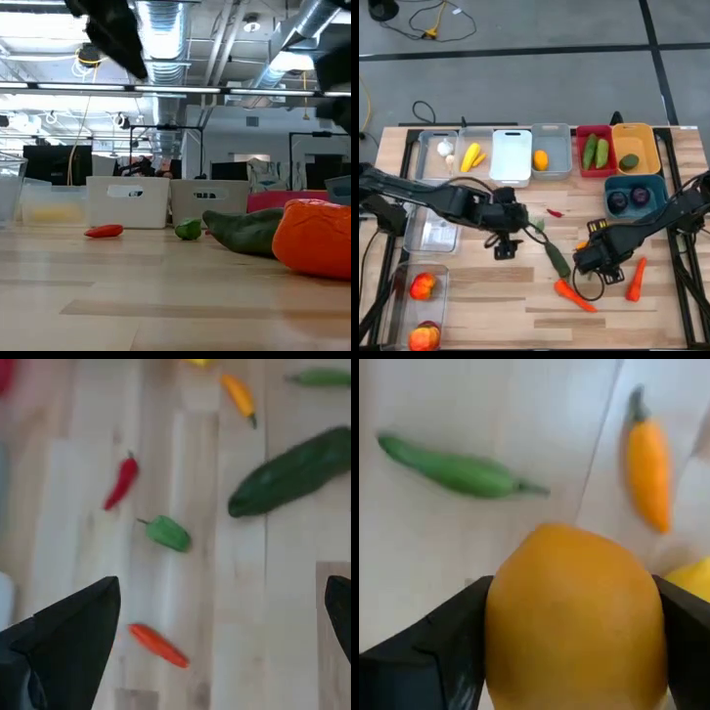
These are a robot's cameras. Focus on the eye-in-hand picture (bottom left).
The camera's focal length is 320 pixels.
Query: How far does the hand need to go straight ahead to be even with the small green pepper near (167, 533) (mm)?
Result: I'd say 159 mm.
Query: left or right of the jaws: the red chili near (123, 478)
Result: Left.
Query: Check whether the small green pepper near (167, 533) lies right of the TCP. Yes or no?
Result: No.
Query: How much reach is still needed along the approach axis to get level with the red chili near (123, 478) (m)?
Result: 0.201 m forward.
